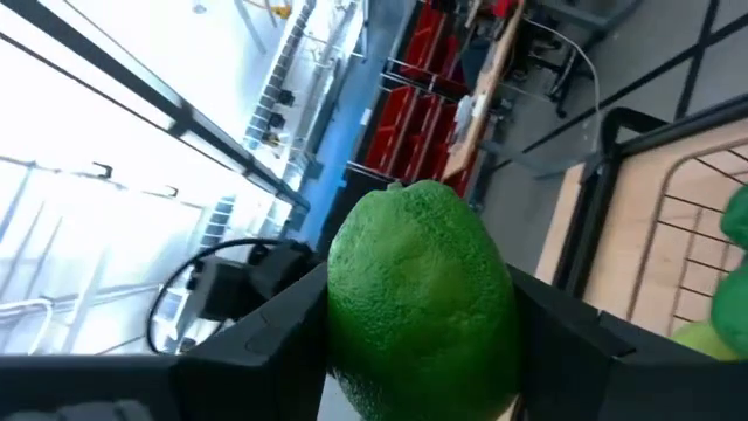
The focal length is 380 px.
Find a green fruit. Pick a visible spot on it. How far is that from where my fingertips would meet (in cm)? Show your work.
Where the fingertips would meet: pixel (412, 277), depth ~ 10.9 cm
Green fruit: pixel (424, 335), depth ~ 7.8 cm
Ahead = object depth - fingertip depth = 7.8 - 10.9 = -3.1 cm
Right of the fingertips ~ 0.0 cm
Down from the fingertips ~ 0.7 cm
Distance = sqrt(ahead**2 + right**2 + down**2) = sqrt((-3.1)**2 + 0.0**2 + 0.7**2) = 3.2 cm
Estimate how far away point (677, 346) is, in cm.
6.0
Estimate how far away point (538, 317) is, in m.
0.078
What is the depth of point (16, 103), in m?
2.008
